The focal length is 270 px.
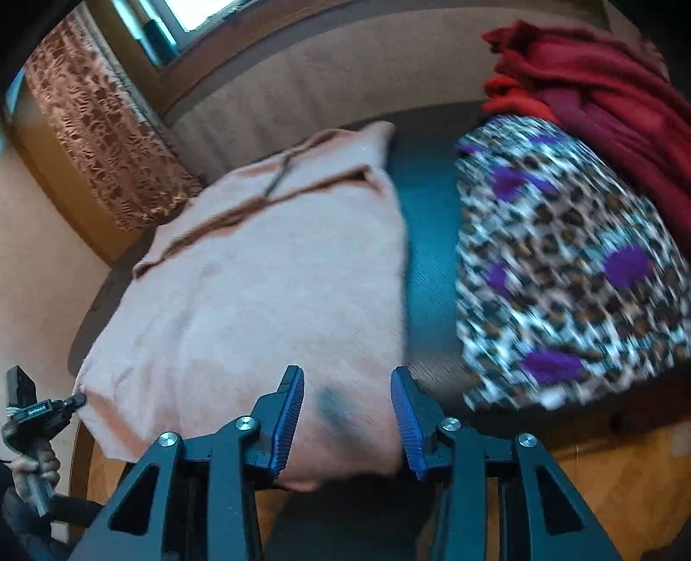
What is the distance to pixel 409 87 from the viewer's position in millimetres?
510

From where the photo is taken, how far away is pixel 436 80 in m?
0.478

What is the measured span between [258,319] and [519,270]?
17.5cm

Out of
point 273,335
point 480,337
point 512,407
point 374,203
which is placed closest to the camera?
point 512,407

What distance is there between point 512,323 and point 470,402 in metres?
0.046

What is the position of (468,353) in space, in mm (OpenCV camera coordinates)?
(65, 30, 127)

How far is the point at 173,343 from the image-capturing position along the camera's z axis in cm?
21.3

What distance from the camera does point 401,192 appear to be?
239mm

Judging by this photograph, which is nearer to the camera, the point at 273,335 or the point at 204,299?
the point at 273,335

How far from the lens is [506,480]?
0.192 ft

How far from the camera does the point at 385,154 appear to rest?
0.281 m

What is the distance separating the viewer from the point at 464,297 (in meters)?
0.147

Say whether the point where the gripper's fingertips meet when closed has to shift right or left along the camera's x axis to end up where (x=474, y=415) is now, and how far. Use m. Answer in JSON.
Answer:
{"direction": "right", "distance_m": 0.063}

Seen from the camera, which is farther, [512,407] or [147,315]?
[147,315]

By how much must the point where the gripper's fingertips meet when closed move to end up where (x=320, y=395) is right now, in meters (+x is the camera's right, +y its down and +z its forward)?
(-0.015, 0.018, 0.010)

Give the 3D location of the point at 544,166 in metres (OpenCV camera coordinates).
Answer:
(0.113, -0.074, 0.105)

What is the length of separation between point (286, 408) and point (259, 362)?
84mm

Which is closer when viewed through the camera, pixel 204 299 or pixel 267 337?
pixel 267 337

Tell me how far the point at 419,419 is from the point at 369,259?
0.123m

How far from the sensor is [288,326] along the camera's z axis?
0.174 metres

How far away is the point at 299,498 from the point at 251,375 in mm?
88

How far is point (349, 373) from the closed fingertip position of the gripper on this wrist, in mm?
13

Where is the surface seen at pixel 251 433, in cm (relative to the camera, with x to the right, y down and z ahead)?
(-3.0, 4.3, 7.1)

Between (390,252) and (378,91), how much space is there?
61.5 cm

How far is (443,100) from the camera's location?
0.517 meters

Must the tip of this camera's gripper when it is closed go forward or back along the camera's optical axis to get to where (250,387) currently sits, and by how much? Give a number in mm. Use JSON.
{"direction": "forward", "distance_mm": 29}

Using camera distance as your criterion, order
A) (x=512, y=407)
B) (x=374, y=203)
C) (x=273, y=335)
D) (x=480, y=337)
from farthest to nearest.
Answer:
(x=374, y=203) > (x=273, y=335) > (x=480, y=337) > (x=512, y=407)
